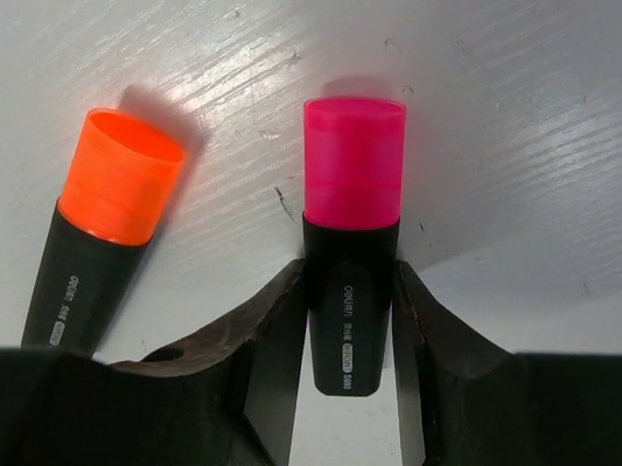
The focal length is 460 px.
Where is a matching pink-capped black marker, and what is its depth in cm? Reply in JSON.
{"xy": [353, 133], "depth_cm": 11.2}
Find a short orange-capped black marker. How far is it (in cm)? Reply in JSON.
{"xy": [127, 164], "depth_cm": 11.8}
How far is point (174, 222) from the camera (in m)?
0.144
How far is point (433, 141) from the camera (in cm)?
12.7
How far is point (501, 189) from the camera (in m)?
0.133
